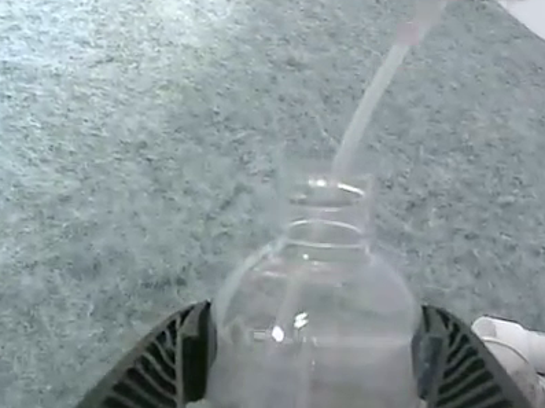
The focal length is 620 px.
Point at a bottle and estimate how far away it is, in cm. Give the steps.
Position in the image: (328, 383)
Opposite edges: (217, 342), (412, 357)
Span in pixels = √((412 - 217)² + (357 - 342)²) = 196 px
Physical span ≈ 3.9 cm
Depth = focal length · physical span / span in pixels = 620 · 3.9 / 196 = 12.3 cm
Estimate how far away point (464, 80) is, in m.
0.445
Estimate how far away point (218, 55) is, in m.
0.378
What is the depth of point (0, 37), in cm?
33.4
